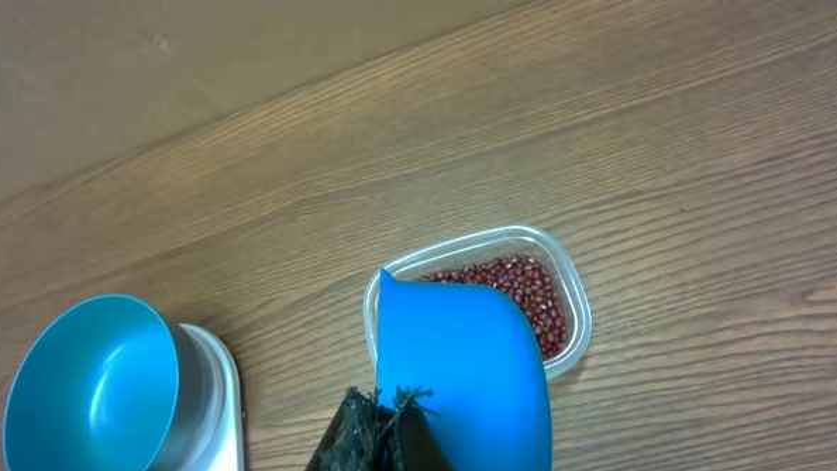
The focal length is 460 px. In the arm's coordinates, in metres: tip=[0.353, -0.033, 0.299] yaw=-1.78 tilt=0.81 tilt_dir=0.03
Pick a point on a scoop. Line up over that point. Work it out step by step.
Scoop: at (460, 381)
Spot straight below the gripper: (483, 419)
Offset right in the image ≈ 0.015 m (as if seen from straight overhead; perspective puts the point's pixel left of the landing spot)
Offset up in the image ≈ 0.007 m
Image right, in the arm's axes = (cos(yaw), sin(yaw)) = (cos(-1.78), sin(-1.78)) = (-0.208, -0.978)
Image up, in the arm's axes = (-sin(yaw), cos(yaw)) = (0.978, -0.208)
Move = offset right * image right + offset up * image up = 0.015 * (-0.208, -0.978) + 0.007 * (0.978, -0.208) = (0.004, -0.016) m
Target = tip + move = (0.353, -0.033) + (0.004, -0.016) = (0.357, -0.049) m
Distance to move = sqrt(0.004^2 + (-0.016)^2) = 0.016 m
Lined up before the move (within 0.02 m)? 0.016 < 0.02, so yes
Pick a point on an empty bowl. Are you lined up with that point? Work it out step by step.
Empty bowl: at (86, 395)
Spot straight below the gripper: (483, 419)
Offset right in the image ≈ -0.361 m
Offset up in the image ≈ 0.017 m
Image right, in the arm's axes = (cos(yaw), sin(yaw)) = (cos(-1.78), sin(-1.78)) = (-0.208, -0.978)
Image up, in the arm's axes = (-sin(yaw), cos(yaw)) = (0.978, -0.208)
Move = offset right * image right + offset up * image up = -0.361 * (-0.208, -0.978) + 0.017 * (0.978, -0.208) = (0.092, 0.350) m
Target = tip + move = (0.353, -0.033) + (0.092, 0.350) = (0.445, 0.317) m
Distance to move = sqrt(0.092^2 + 0.350^2) = 0.362 m
Lined up (within 0.02 m)? 0.362 >= 0.02, so no
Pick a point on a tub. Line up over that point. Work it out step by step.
Tub: at (581, 317)
Spot straight below the gripper: (483, 419)
Offset right in the image ≈ 0.075 m
Offset up in the image ≈ 0.067 m
Image right, in the arm's axes = (cos(yaw), sin(yaw)) = (cos(-1.78), sin(-1.78)) = (-0.208, -0.978)
Image up, in the arm's axes = (-sin(yaw), cos(yaw)) = (0.978, -0.208)
Move = offset right * image right + offset up * image up = 0.075 * (-0.208, -0.978) + 0.067 * (0.978, -0.208) = (0.050, -0.087) m
Target = tip + move = (0.353, -0.033) + (0.050, -0.087) = (0.403, -0.120) m
Distance to move = sqrt(0.050^2 + (-0.087)^2) = 0.100 m
Lined up before the move (within 0.02 m)? 0.100 >= 0.02, so no
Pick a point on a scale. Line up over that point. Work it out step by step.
Scale: at (220, 409)
Spot straight below the gripper: (483, 419)
Offset right in the image ≈ -0.229 m
Offset up in the image ≈ 0.007 m
Image right, in the arm's axes = (cos(yaw), sin(yaw)) = (cos(-1.78), sin(-1.78)) = (-0.208, -0.978)
Image up, in the arm's axes = (-sin(yaw), cos(yaw)) = (0.978, -0.208)
Move = offset right * image right + offset up * image up = -0.229 * (-0.208, -0.978) + 0.007 * (0.978, -0.208) = (0.054, 0.223) m
Target = tip + move = (0.353, -0.033) + (0.054, 0.223) = (0.407, 0.190) m
Distance to move = sqrt(0.054^2 + 0.223^2) = 0.229 m
Lined up before the move (within 0.02 m)? 0.229 >= 0.02, so no
